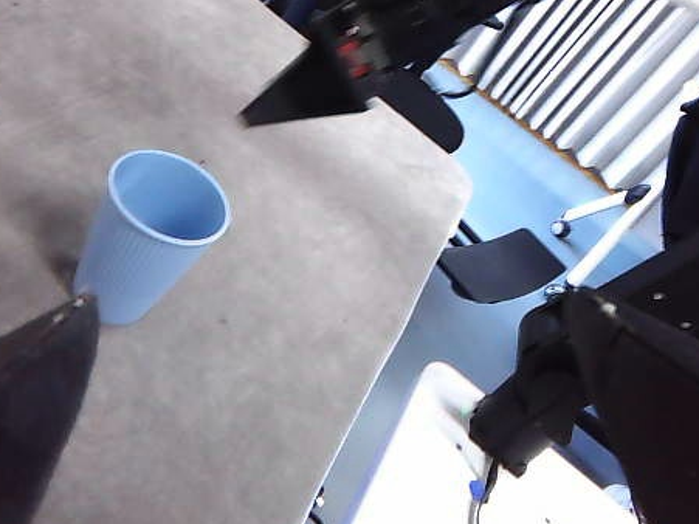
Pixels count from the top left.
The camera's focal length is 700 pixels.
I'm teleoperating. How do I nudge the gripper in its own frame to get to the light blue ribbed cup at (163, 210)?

12.3 centimeters left, 12.9 centimeters down, 34.5 centimeters forward

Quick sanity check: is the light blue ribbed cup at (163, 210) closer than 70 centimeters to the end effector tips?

yes

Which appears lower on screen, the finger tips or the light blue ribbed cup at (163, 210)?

the finger tips

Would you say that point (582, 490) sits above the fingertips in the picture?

no

